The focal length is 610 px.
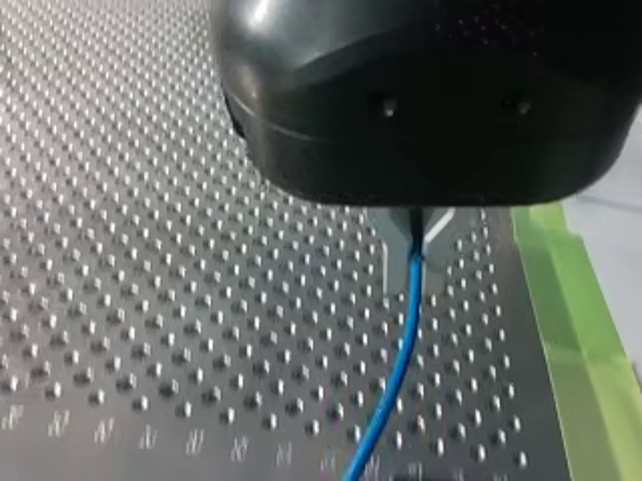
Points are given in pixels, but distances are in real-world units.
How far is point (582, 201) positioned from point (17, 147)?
42.3cm

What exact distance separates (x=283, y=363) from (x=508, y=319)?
13.9 cm

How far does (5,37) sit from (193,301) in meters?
0.391

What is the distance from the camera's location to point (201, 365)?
12.11 inches

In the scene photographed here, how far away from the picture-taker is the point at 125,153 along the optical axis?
45.2 centimetres

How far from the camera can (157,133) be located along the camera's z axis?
47.9 centimetres

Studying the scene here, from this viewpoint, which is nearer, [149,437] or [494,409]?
[149,437]

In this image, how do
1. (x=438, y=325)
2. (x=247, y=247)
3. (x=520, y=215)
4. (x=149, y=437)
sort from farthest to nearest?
(x=520, y=215), (x=247, y=247), (x=438, y=325), (x=149, y=437)

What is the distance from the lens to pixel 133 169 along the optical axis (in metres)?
0.442

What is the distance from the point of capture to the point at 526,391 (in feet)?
1.033

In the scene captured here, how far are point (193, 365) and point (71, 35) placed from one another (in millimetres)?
430

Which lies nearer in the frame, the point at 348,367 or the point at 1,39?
the point at 348,367

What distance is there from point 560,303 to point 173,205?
10.16 inches

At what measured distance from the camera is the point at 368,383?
30.9 cm

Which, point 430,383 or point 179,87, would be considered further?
point 179,87

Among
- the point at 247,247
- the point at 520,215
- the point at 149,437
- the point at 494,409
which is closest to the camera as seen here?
the point at 149,437

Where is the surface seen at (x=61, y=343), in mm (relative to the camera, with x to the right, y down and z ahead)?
(-127, 51, 310)

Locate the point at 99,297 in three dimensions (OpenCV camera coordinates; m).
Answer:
(-0.118, 0.031, 0.337)

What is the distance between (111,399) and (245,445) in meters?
0.067

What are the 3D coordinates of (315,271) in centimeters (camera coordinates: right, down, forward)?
(-0.3, 1.9, 37.6)

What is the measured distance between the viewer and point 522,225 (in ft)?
1.437

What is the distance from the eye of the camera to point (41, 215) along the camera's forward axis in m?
0.388

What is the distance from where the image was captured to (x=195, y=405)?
289mm
